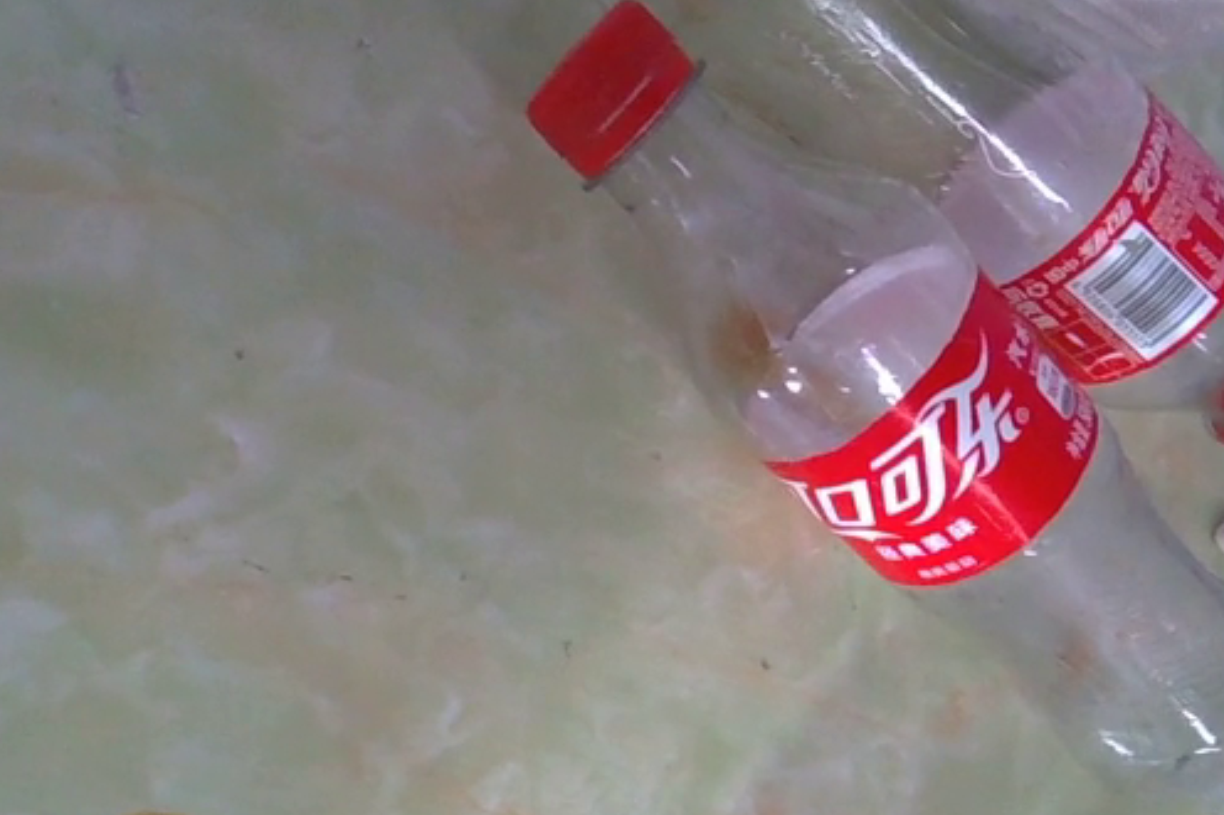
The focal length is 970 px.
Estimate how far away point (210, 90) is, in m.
0.178
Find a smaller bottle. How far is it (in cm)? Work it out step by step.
Position in the image: (842, 327)
Edge pixels: (810, 507), (1021, 325)
Size in the image = √((1021 − 810)² + (507 − 325)²) = 279 px
Physical size ≈ 5.6 cm
Depth = focal length × physical size / size in the image = 970 × 5.6 / 279 = 19.5 cm
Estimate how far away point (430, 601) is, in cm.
20.0
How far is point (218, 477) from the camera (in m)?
0.180
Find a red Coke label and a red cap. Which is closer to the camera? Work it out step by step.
Red Coke label: at (951, 482), depth ≈ 19.2 cm
Red cap: at (623, 75), depth ≈ 17.0 cm
Comparison: 17.0 < 19.2
Closer to the camera: red cap
